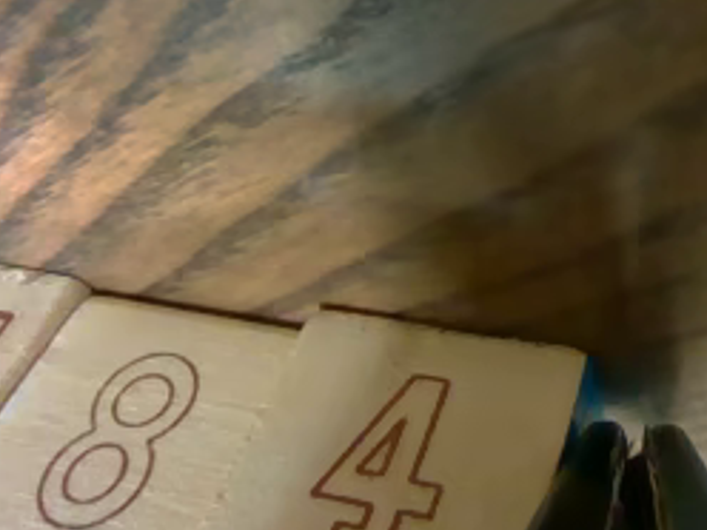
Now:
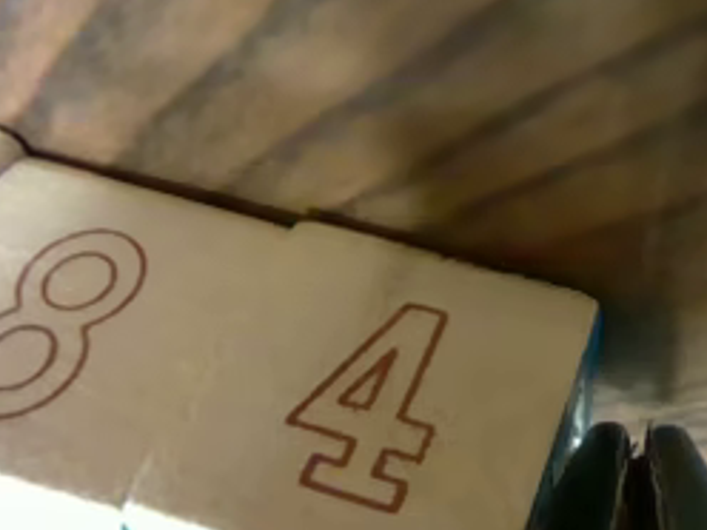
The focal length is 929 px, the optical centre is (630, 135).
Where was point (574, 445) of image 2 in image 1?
on the gripper
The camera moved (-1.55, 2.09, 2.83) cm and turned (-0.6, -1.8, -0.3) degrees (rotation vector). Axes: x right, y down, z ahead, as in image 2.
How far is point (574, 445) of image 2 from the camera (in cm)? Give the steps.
Same point in image 1: it moves with the camera, so can't triangulate
Depth by eye ~ 8.9 cm
